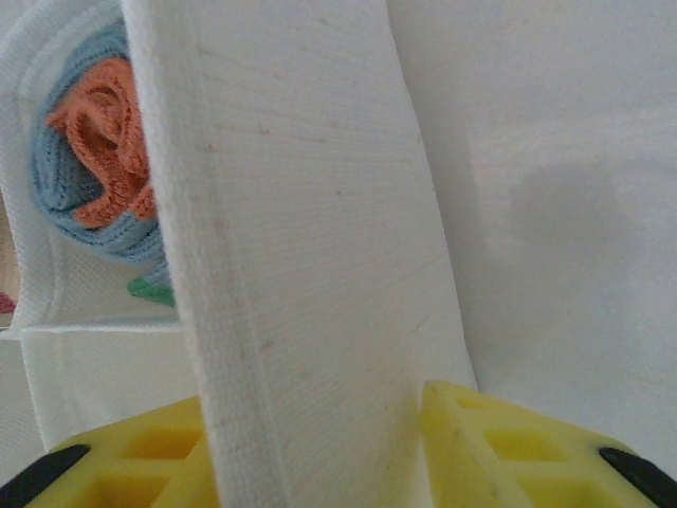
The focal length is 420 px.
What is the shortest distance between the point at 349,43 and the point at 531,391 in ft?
0.38

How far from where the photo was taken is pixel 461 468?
67 millimetres

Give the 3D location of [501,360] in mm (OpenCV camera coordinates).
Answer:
(54, 34, 134)

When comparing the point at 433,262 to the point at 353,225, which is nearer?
the point at 353,225

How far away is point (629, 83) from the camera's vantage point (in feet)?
0.36

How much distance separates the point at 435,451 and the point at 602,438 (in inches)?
1.15

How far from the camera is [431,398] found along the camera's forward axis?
0.08 m

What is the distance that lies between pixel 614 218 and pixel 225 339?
4.55 inches

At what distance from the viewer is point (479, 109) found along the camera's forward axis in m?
0.13

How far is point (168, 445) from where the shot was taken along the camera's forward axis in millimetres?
72

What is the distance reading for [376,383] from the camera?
0.07 metres

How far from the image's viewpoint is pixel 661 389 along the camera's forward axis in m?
0.12

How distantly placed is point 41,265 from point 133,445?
0.191 feet

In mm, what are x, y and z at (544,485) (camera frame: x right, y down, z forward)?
(30, 33, 59)

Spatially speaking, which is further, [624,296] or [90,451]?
[624,296]

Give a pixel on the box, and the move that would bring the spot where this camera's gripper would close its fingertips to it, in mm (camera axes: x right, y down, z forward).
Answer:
(307,212), offset (-6, -40, -31)

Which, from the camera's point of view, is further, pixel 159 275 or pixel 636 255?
pixel 636 255

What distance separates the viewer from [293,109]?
6.5cm
